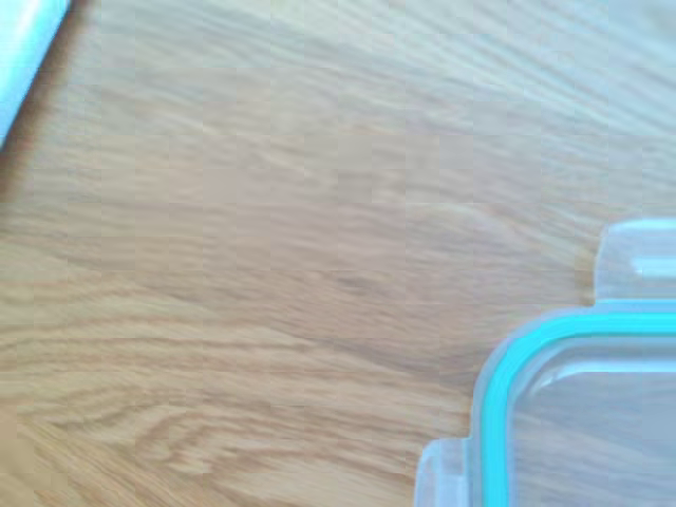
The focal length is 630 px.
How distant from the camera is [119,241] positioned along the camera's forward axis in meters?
0.21

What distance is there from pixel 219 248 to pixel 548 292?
0.361 ft

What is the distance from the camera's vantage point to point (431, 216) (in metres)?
0.21

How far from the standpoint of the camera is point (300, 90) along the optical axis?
0.732ft

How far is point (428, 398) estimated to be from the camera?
0.20 meters

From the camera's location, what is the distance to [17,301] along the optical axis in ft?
0.69

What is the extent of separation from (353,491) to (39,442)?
100mm

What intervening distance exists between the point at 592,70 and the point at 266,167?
11.8 cm

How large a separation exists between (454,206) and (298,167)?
0.180ft

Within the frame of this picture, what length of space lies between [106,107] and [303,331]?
104 millimetres

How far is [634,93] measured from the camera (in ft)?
0.72

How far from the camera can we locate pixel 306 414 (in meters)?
0.20

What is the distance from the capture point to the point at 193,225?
21.4cm

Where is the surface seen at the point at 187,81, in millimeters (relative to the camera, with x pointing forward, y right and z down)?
(224, -56, -62)

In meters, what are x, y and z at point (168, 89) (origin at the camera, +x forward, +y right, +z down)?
(0.223, -0.063, -0.059)

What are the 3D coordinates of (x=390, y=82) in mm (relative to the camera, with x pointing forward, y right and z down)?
(223, 15, -61)

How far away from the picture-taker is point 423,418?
203mm

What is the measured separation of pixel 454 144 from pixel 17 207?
15.0 cm
